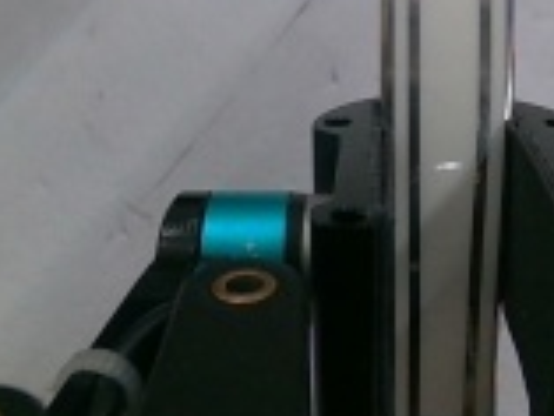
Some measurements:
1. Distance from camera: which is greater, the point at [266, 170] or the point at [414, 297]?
The more distant is the point at [266, 170].
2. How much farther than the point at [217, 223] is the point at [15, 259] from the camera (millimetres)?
It's 59 mm farther away.
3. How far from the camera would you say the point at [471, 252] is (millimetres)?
The depth is 89 mm.
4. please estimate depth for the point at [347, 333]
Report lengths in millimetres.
Around 81 mm.
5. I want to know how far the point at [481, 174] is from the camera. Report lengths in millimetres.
89 mm or so.
